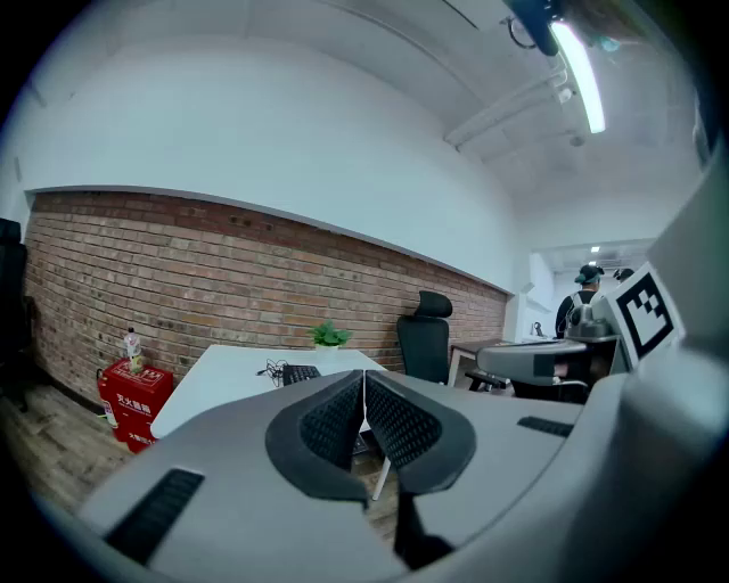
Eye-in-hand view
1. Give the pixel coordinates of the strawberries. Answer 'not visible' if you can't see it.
not visible
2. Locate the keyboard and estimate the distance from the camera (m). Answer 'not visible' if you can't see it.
<300, 374>, 0.57 metres
